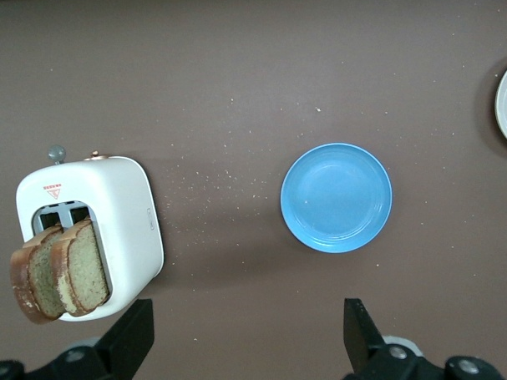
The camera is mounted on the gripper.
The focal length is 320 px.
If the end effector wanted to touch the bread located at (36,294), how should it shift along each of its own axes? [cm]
Left: 26.1 centimetres, down: 8.5 centimetres, forward: 20.0 centimetres.

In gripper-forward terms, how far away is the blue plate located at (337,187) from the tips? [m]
0.428 metres.

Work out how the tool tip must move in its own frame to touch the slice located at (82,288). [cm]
Left: 21.7 centimetres, down: 8.5 centimetres, forward: 21.7 centimetres.

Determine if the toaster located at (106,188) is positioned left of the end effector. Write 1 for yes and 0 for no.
1

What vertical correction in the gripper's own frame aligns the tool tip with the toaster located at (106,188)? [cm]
Up: 3.1 centimetres.

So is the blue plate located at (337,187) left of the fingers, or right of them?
Right.

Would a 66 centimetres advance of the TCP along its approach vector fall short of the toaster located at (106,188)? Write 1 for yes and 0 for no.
0

